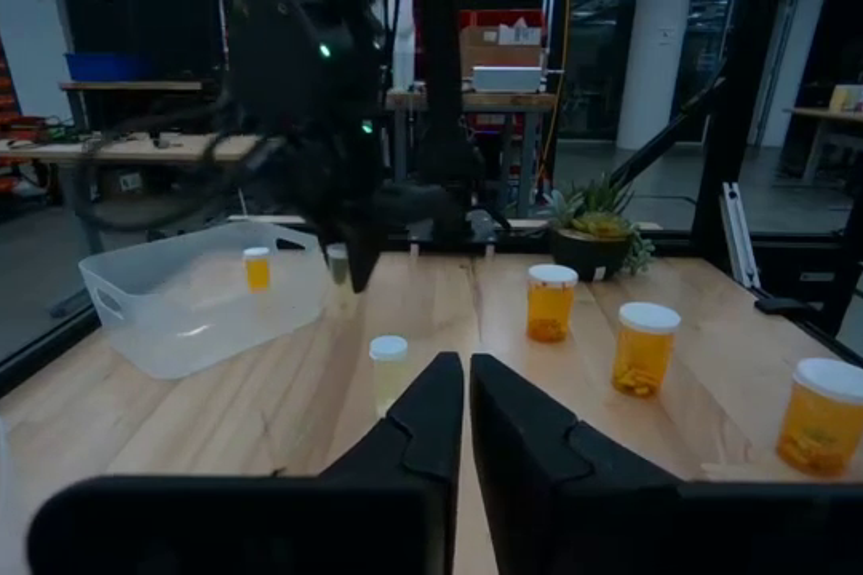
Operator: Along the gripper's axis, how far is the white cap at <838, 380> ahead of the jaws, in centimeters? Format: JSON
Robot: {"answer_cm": 19.0}
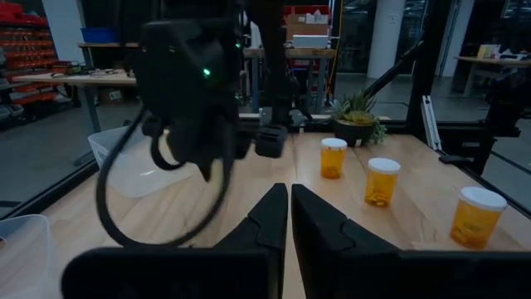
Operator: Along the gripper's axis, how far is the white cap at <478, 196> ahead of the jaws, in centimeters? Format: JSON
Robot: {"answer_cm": 19.3}
